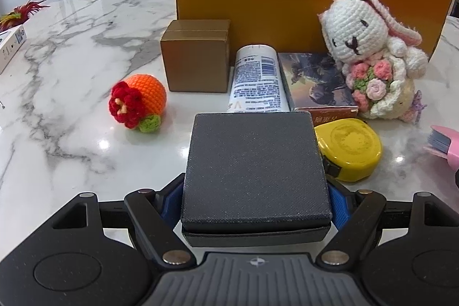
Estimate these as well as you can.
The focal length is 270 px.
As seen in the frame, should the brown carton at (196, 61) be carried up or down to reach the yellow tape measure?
down

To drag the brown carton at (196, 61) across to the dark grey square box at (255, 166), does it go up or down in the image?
down

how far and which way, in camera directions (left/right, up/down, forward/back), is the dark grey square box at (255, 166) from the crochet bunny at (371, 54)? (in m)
0.096 meters to the left, 0.075 meters down and 0.080 meters back

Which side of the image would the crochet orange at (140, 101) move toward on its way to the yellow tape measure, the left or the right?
right

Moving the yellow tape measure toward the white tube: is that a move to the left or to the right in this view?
left

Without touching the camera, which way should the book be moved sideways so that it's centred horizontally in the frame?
left

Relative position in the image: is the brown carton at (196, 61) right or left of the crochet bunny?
left

